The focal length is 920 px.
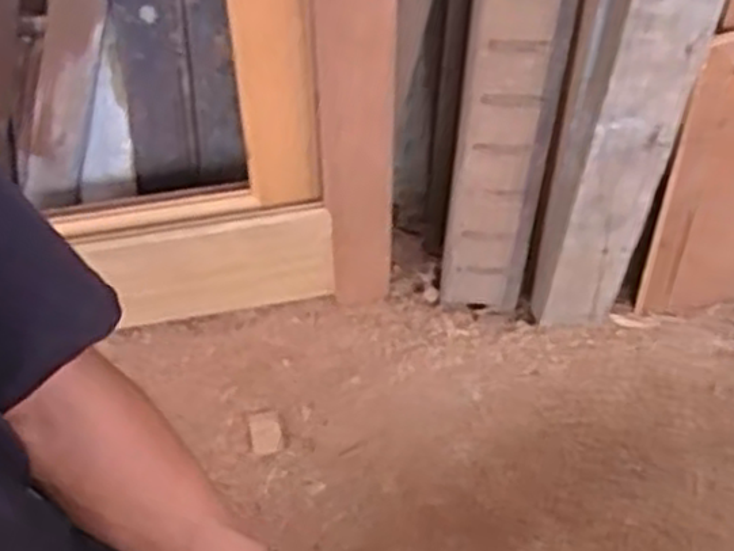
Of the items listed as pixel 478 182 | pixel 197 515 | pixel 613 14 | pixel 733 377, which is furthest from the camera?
pixel 733 377

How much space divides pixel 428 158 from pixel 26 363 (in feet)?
4.29

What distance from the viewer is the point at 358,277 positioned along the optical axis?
153.3cm

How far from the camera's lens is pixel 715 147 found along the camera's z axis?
129.1cm

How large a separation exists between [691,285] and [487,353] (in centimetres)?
34.7

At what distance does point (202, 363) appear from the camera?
4.973 ft

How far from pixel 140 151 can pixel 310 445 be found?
58.4 cm

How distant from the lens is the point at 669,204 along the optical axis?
1.37m

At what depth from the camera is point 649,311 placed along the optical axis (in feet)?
5.05

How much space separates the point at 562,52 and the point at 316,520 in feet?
2.48

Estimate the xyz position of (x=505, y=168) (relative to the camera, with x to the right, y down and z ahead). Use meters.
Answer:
(0.203, -0.156, 1.357)

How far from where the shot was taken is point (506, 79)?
4.165 feet

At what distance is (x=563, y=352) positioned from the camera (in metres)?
1.52

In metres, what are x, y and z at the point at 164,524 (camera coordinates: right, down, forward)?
(-0.115, 0.142, 0.523)

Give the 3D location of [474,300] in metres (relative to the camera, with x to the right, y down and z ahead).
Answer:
(0.180, 0.042, 1.555)

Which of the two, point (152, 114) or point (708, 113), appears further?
point (152, 114)

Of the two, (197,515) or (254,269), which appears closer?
(197,515)

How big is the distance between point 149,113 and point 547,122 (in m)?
0.66

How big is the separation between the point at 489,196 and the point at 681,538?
0.60 meters

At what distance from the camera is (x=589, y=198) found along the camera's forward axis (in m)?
1.31

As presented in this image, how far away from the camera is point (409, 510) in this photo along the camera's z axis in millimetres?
1399

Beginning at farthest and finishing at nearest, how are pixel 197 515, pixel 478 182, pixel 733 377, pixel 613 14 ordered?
pixel 733 377 > pixel 478 182 > pixel 613 14 > pixel 197 515
